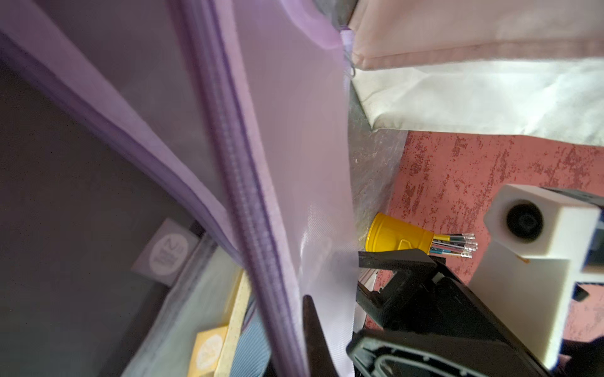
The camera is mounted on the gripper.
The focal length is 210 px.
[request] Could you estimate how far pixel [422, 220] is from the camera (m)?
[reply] 0.574
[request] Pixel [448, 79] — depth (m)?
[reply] 0.217
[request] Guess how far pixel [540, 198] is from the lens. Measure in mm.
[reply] 108
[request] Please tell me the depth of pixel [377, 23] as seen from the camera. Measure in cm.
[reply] 20.6
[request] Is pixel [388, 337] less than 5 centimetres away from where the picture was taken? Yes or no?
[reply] No
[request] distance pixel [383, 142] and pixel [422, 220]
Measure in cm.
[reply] 30.8
